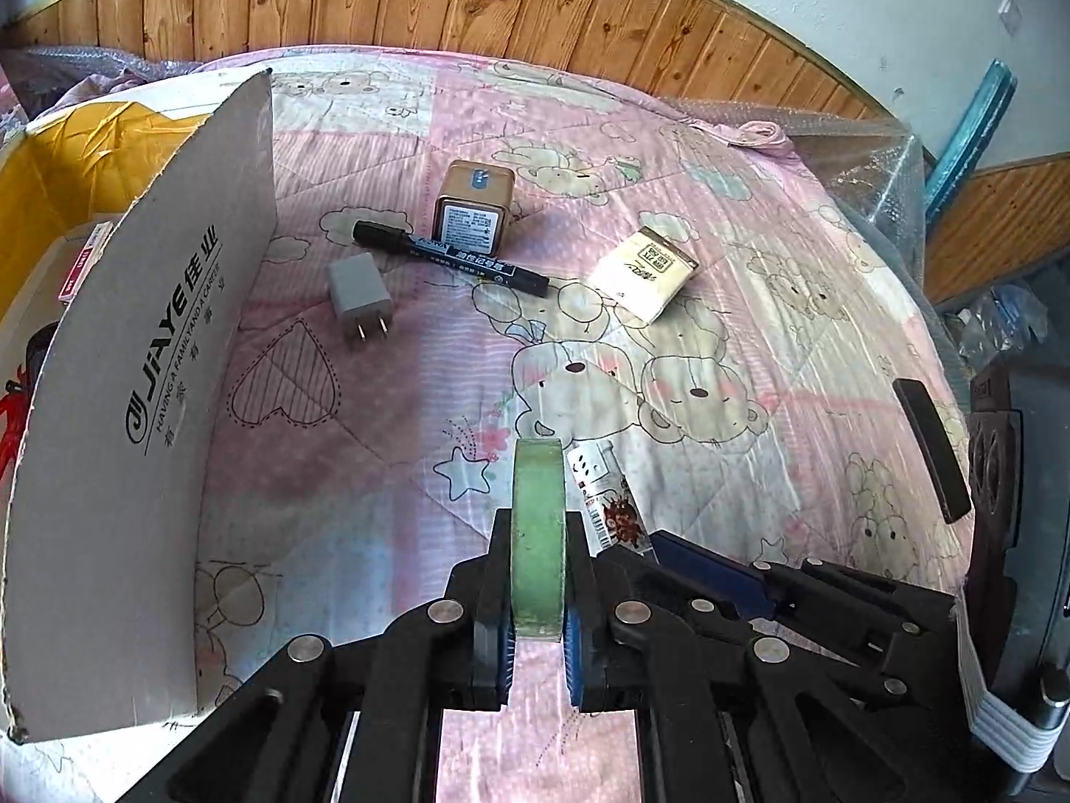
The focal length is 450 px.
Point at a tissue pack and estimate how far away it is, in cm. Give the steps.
Location: (646, 271)
Opposite edges: (612, 250), (675, 296)
Span in the image = √((675 − 612)² + (296 − 250)²) = 78 px
Real span ≈ 5.4 cm
Distance = focal length × real span / span in the image = 450 × 5.4 / 78 = 31.2 cm
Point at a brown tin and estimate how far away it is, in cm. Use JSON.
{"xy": [473, 216], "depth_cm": 26.5}
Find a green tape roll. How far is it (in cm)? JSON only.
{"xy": [537, 533], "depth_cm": 9.3}
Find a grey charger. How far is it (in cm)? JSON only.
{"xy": [359, 296], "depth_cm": 22.8}
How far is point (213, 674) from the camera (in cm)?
13.1
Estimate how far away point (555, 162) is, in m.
0.39
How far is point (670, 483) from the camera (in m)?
0.24
